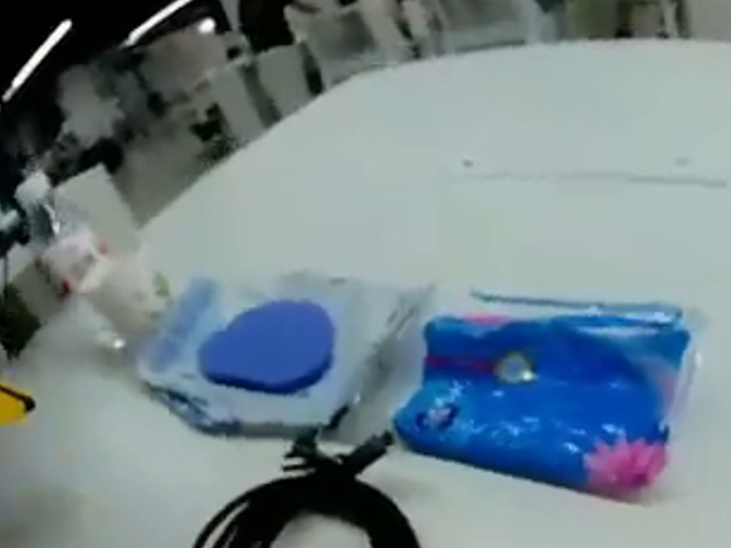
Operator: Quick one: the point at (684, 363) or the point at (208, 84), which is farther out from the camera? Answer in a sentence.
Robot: Out of the point at (208, 84) and the point at (684, 363), the one further from the camera is the point at (208, 84).
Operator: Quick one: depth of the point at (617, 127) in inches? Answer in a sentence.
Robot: Relative to the camera, the point at (617, 127) sits at a depth of 17.9 inches.
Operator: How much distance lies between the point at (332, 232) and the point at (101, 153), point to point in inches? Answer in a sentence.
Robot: A string stretched from the point at (332, 232) to the point at (101, 153) would measure 194.3 inches.
